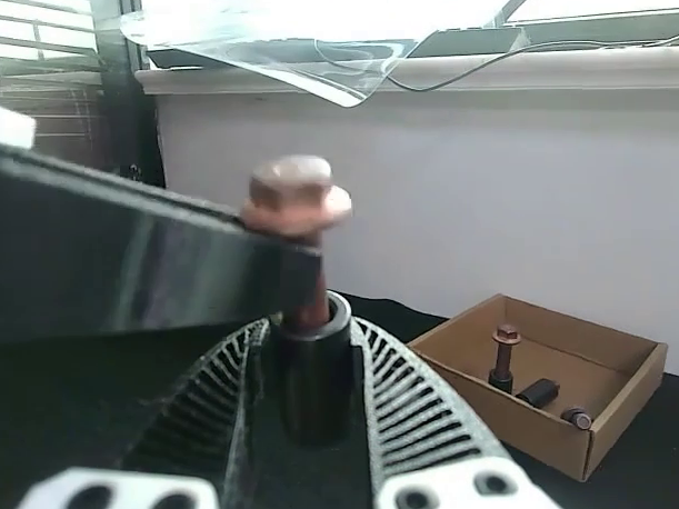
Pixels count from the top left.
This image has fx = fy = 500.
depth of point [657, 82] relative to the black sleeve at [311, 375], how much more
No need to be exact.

roughly 12 inches

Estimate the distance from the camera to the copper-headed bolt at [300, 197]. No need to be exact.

roughly 4 inches

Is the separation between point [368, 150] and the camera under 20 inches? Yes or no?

no

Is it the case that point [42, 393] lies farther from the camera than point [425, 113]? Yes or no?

no

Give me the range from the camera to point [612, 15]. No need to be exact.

roughly 20 inches

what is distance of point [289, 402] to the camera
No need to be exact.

roughly 5 inches

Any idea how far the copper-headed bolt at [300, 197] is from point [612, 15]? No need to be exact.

roughly 21 inches

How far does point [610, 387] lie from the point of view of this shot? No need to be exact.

roughly 18 inches

